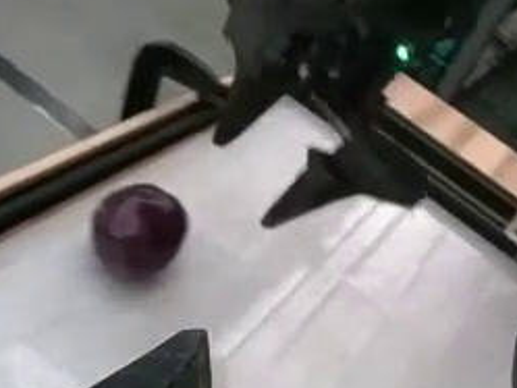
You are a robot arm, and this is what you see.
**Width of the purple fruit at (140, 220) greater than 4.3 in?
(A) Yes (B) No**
(B)

